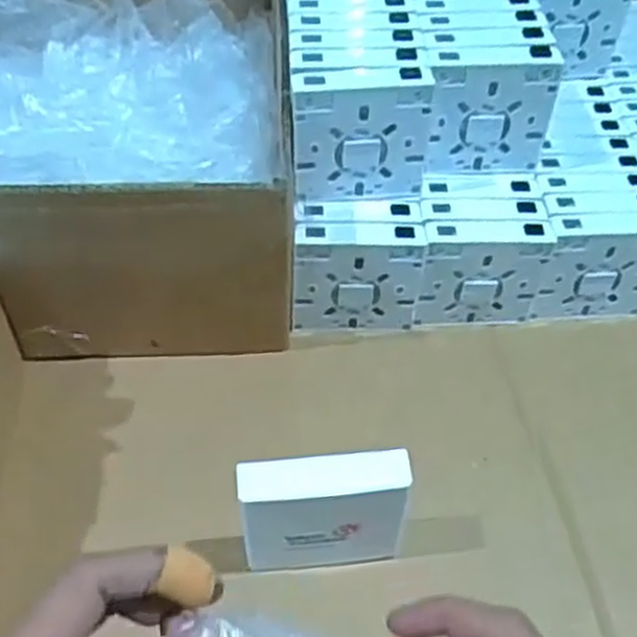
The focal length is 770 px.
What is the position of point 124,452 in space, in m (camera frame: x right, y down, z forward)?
(-0.122, 0.084, 0.489)

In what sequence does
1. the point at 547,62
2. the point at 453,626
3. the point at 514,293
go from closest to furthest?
the point at 453,626 → the point at 547,62 → the point at 514,293

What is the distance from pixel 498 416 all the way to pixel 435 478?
0.065 metres

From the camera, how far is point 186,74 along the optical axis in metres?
0.627

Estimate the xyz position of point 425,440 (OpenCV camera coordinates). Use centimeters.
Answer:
(7.0, 8.0, 50.6)

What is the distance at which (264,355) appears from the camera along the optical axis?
54.5 centimetres

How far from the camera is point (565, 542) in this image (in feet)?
1.490

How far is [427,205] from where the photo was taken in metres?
0.522

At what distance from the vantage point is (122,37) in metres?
0.653

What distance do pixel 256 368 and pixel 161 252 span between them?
114mm

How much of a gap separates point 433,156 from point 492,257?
0.082 meters

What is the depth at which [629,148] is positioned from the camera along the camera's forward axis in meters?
0.570

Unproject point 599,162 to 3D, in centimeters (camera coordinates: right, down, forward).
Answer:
(20.6, -11.4, 55.9)

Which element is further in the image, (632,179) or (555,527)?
(632,179)

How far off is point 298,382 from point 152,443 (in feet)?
0.348

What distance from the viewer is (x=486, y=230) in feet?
1.668

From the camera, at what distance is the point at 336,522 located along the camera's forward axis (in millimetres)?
406

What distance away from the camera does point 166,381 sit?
20.75 inches

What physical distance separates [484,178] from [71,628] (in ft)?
1.329

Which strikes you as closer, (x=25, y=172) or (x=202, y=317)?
(x=25, y=172)

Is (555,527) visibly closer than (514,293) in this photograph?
Yes

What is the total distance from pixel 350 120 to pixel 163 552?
0.974 feet

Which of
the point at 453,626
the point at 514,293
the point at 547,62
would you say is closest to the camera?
the point at 453,626
